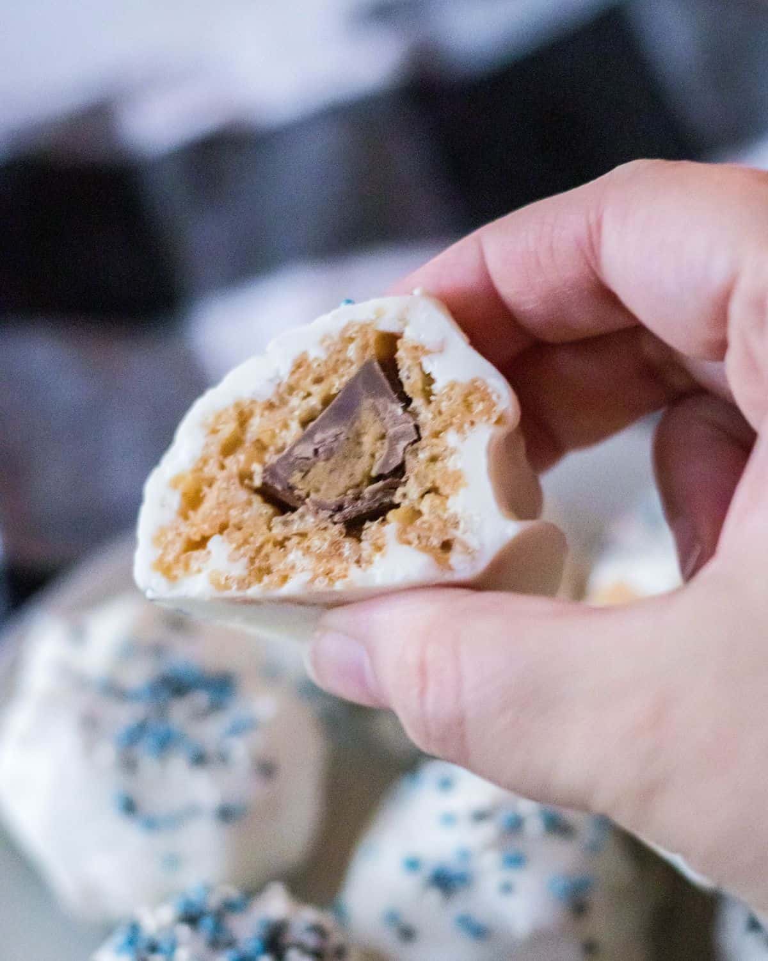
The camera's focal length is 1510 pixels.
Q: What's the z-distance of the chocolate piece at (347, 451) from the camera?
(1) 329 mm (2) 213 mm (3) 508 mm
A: 2
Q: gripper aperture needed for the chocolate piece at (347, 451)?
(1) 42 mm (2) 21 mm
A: 2
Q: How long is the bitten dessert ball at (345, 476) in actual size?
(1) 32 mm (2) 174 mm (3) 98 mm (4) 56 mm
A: 4
